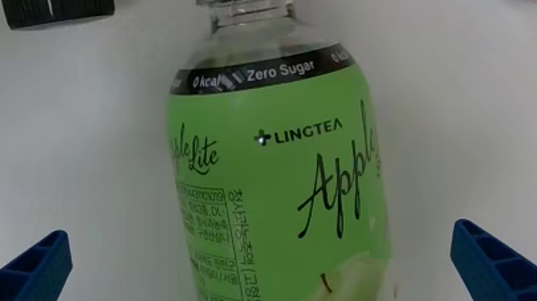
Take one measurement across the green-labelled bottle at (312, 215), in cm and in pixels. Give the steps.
True size ~ 5.8 cm
Opposite edges: (186, 234), (385, 205)
Apparent size = sqrt((385 - 186)**2 + (234 - 205)**2) = 201 px
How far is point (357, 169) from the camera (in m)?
0.139
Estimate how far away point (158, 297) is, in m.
0.195
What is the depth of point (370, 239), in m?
0.142
